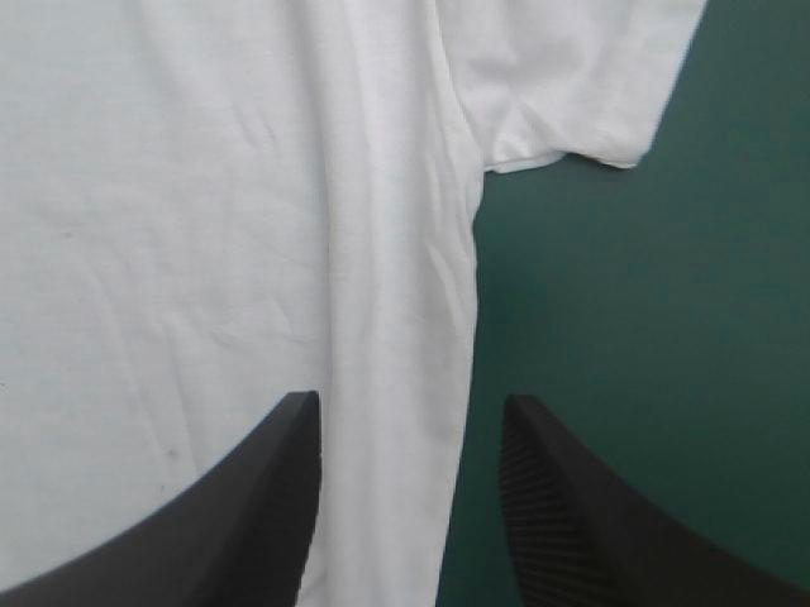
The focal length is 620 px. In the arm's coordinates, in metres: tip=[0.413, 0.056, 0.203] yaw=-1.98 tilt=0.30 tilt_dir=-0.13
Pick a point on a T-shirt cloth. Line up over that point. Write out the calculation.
T-shirt cloth: pixel (241, 182)
Going straight down, the gripper lands at: (431, 336)
Error right in the image ≈ -0.075 m
Error up in the image ≈ 0.057 m
Image right, in the arm's axes = (cos(yaw), sin(yaw)) = (cos(-1.98), sin(-1.98)) = (-0.398, -0.917)
Image up, in the arm's axes = (-sin(yaw), cos(yaw)) = (0.917, -0.398)
Move = error right × image right + error up × image up = -0.075 × (-0.398, -0.917) + 0.057 × (0.917, -0.398) = (0.082, 0.046) m
New position = tip + move = (0.413, 0.056) + (0.082, 0.046) = (0.495, 0.102) m
Length of the move = √(0.082² + 0.046²) = 0.094 m
Lined up to begin with (within 0.02 m)? 0.094 ≥ 0.02, so no
